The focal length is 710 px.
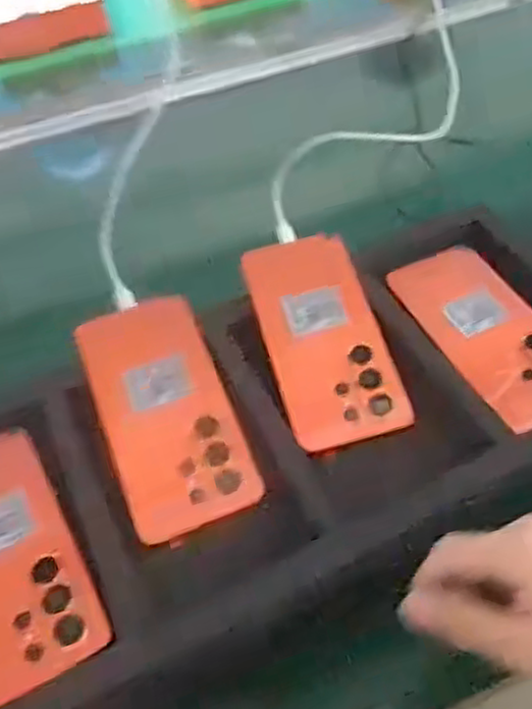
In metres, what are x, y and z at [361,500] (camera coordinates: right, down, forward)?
(0.060, 0.091, 0.440)

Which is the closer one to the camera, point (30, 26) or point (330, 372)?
point (330, 372)

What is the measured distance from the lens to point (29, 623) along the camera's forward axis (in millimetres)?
398

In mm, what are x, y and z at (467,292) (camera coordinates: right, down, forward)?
(150, -45, 516)

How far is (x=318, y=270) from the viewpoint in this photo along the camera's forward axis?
0.521m

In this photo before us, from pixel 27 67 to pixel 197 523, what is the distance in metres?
0.948

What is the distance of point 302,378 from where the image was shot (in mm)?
476

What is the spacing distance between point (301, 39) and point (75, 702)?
1000 mm

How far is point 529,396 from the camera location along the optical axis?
45.3 cm

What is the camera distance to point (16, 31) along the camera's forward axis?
3.623ft

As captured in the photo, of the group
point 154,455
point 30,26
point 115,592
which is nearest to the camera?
point 115,592

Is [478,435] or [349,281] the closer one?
[478,435]

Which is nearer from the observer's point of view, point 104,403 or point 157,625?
point 157,625

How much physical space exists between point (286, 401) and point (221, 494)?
0.074m

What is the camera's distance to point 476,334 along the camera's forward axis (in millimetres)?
496

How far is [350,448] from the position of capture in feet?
1.466

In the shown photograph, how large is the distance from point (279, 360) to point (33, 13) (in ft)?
2.902

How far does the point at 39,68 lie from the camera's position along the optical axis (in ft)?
3.737

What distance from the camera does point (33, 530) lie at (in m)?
0.433

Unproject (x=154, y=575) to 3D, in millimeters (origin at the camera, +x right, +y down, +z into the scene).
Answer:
(-62, 126, 417)

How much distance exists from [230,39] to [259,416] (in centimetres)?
89.3

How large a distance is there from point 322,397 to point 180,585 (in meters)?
0.144

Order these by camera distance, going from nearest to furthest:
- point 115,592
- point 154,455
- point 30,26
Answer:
point 115,592
point 154,455
point 30,26
